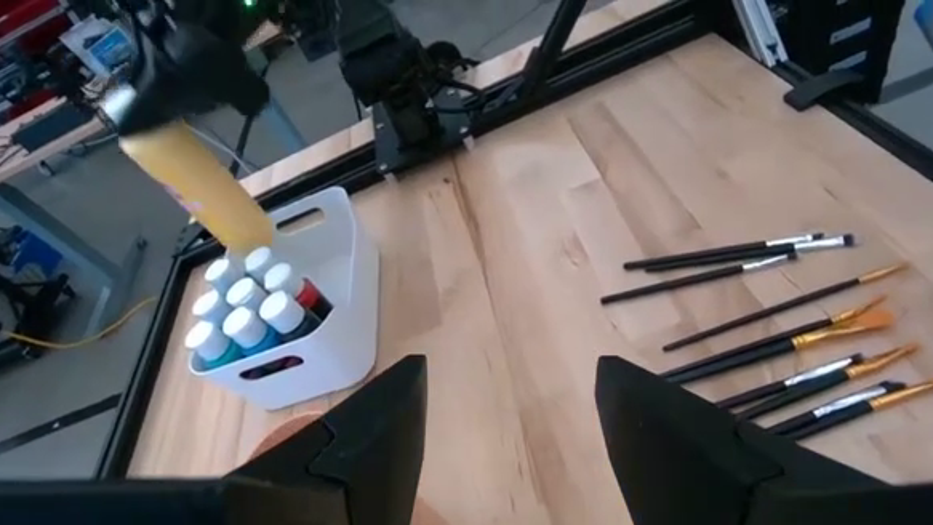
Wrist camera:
[request] how far do the fingers have to go forward to get to the white cap at (280, 311)
I need it in cm. Roughly is fine.
[reply] 28 cm
[request] How far ahead of the fingertips is the white-capped bottle at (205, 343), measured along the gripper's pointing direction in cm? Roughly is fine.
[reply] 28 cm
[request] Relative to my gripper, is the white-capped bottle at (205, 343) on the left or the right?
[reply] left
